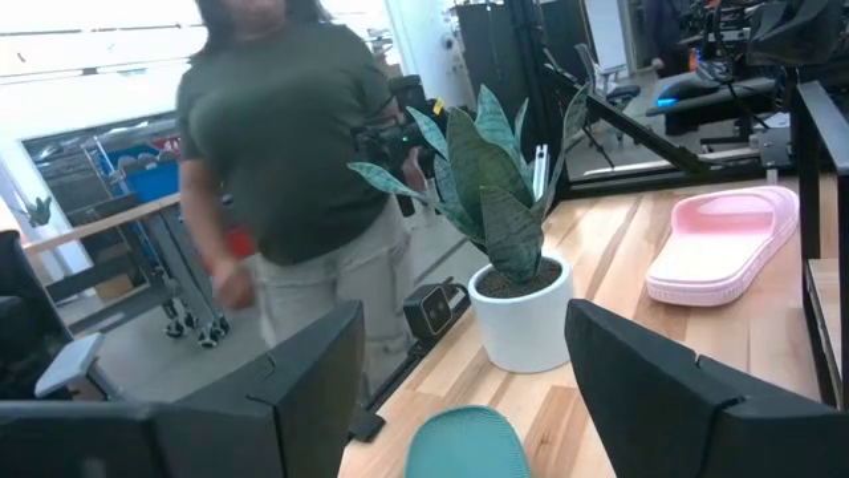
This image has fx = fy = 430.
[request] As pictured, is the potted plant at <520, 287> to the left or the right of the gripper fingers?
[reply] right
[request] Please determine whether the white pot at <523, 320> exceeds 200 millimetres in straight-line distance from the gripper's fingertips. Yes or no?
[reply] yes
